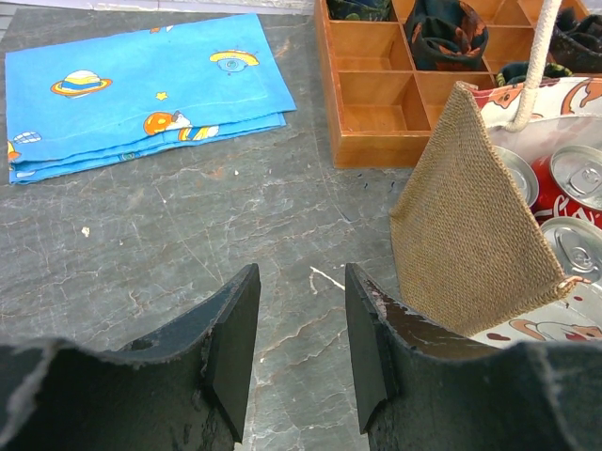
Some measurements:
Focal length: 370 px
1. Find the depth of the surface at (277, 247). Give it in centimetres. Reply in plain English.
Estimated at 32.4 cm.
2. Could you check which is nearer to the camera, the surface at (142, 57) or the surface at (174, 334)? Reply in plain English.
The surface at (174, 334) is closest.
3. What's the distance to the surface at (157, 125) from the camera position (centimetres)? Reply in plain English.
It's 36.6 cm away.
4. quick q: the surface at (196, 434) under 9.8 cm from the cam? Answer yes or no.
Yes.
5. Compute the depth of the surface at (269, 111) in camera coordinates. Give it in centimetres. Reply in plain English.
It's about 39.6 cm away.
